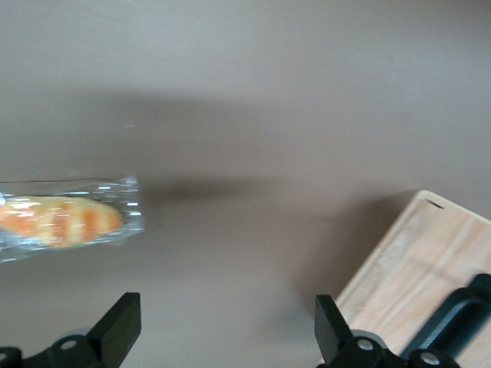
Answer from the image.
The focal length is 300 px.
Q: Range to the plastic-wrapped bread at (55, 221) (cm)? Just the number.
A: 37.2
